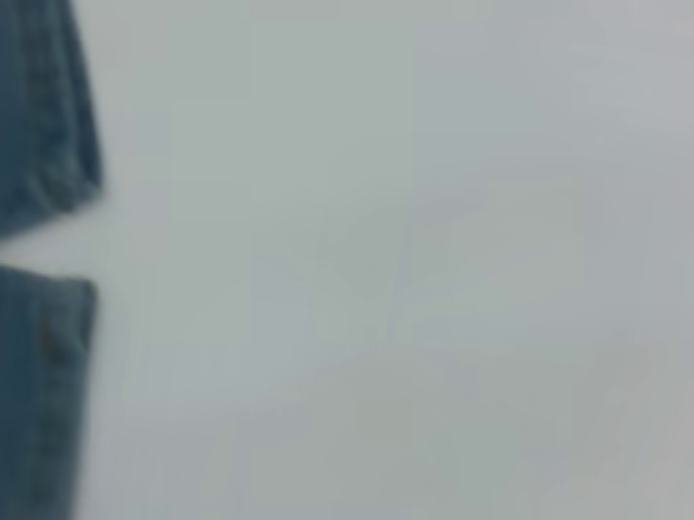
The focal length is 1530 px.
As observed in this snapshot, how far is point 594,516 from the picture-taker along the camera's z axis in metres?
0.50

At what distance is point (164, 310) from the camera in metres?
0.55

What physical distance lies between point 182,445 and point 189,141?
128mm

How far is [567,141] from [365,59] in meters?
0.09

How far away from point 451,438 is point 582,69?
0.532 feet

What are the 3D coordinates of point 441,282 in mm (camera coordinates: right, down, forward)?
(34, 8, 549)

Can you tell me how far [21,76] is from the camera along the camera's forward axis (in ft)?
2.00

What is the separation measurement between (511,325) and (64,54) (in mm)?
215

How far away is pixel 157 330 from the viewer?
546 mm

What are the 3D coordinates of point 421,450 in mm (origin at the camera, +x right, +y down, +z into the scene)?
(25, 64, 516)

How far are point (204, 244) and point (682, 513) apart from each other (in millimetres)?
193

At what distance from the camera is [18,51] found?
0.62m

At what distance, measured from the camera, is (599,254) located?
55.1 centimetres

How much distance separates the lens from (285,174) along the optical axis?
0.58 metres

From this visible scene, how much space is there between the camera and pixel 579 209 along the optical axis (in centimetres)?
56.1

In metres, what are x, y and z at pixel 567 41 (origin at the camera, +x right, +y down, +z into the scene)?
(0.084, -0.084, 0.601)

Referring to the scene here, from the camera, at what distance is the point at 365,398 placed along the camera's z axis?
0.53 metres

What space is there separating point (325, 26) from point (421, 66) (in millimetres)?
43
